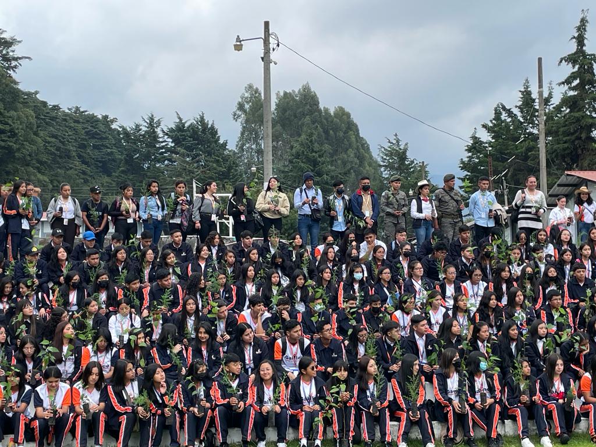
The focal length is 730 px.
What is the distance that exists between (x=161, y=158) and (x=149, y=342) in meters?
35.8

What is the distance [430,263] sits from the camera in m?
13.0

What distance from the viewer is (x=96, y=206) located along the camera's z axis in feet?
46.5

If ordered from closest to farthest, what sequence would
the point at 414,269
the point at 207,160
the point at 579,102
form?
the point at 414,269 → the point at 579,102 → the point at 207,160

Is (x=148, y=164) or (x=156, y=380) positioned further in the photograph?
(x=148, y=164)

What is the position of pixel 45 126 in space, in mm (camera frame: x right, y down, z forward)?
(-15364, -5901, 44281)

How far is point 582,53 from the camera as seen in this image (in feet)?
115

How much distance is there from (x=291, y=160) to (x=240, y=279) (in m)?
30.7

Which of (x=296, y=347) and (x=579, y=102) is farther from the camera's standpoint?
(x=579, y=102)

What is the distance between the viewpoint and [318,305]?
436 inches

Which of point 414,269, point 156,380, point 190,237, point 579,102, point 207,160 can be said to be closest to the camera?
point 156,380

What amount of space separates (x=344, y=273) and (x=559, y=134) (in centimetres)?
2655

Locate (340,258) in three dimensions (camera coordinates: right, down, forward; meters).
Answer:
(0.78, 0.63, 13.20)

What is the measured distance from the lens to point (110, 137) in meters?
48.2

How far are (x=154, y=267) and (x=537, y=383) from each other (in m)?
6.48

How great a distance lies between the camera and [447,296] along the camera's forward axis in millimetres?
11836

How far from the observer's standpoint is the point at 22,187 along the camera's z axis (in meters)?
14.0

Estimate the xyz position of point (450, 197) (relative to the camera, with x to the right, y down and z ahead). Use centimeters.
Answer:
(302, -51, 1445)

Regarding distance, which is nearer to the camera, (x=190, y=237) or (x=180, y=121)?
(x=190, y=237)

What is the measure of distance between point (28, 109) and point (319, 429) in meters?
36.4

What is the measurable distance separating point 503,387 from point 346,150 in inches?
2073

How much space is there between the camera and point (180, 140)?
148ft

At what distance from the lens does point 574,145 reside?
35.0m
